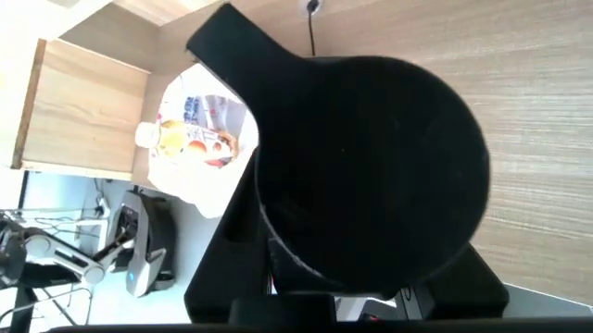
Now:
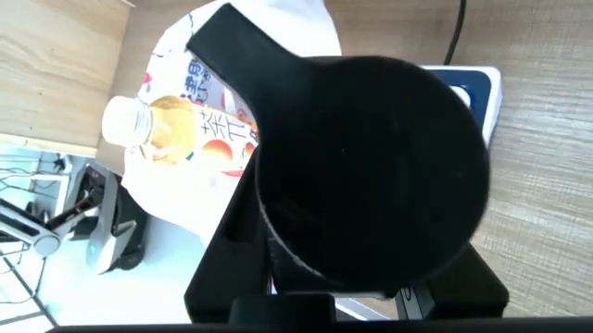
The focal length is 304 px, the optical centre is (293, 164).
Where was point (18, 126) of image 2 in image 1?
[81, 161]
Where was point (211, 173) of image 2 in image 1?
[197, 162]
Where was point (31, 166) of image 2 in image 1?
[75, 215]
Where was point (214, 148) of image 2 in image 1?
[195, 146]
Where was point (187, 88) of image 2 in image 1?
[185, 119]
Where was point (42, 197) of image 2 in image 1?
[85, 242]
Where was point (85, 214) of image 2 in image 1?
[123, 246]
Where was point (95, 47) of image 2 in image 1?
[126, 104]
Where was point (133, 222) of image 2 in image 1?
[163, 250]
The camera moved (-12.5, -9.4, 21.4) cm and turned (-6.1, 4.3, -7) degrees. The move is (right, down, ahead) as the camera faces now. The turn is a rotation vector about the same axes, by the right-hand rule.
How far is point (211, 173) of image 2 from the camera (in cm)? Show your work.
In image 1: (197, 162)
Lens distortion: small
With the camera's turn undone = (197, 162) rotated by (6.1, -4.3, 7) degrees = (173, 115)
Shift in y = 115 - 173 = -58 px
Pixels from centre = 115 - 164 = -49 px
Depth = (focal length × move down - pixels from centre × move ahead) / shift = (304 × (-9.4) - (-49) × 21.4) / (-58) = (-2857.6 - (-1048.6)) / (-58) = -1809 / (-58) = 31.2 cm
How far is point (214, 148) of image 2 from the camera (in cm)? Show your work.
In image 1: (195, 146)
Lens distortion: small
With the camera's turn undone = (195, 146) rotated by (6.1, -4.3, 7) degrees = (173, 98)
Shift in y = 98 - 148 = -50 px
Pixels from centre = 98 - 164 = -66 px
Depth = (focal length × move down - pixels from centre × move ahead) / shift = (304 × (-9.4) - (-66) × 21.4) / (-50) = (-2857.6 - (-1412.4)) / (-50) = -1445.2 / (-50) = 28.9 cm
